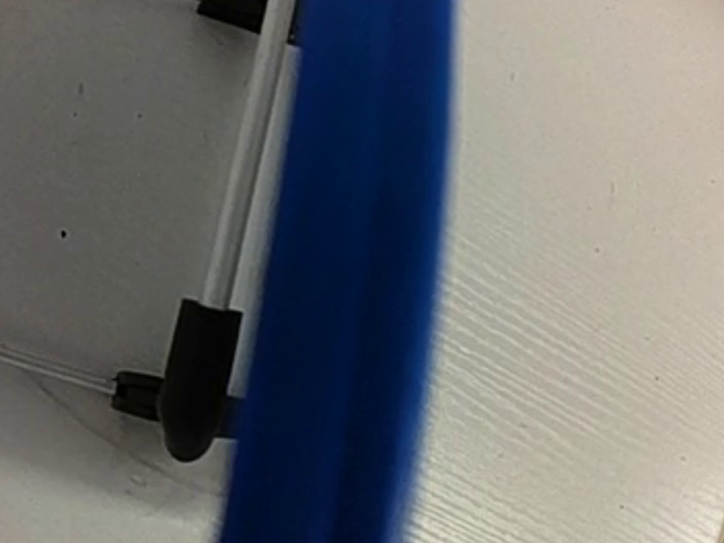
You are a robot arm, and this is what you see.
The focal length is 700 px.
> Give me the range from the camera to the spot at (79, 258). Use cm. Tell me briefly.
Measured from the camera, the spot at (79, 258) is 22.7 cm away.
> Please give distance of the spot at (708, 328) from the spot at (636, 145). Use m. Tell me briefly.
The spot at (708, 328) and the spot at (636, 145) sit about 0.103 m from each other.
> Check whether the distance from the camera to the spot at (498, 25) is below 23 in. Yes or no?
Yes.
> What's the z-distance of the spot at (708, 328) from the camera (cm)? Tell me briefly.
From the lens, the spot at (708, 328) is about 34.3 cm away.
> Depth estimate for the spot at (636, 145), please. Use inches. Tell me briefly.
Measured from the camera, the spot at (636, 145) is 13.7 in away.
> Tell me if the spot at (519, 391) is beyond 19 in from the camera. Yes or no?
No.
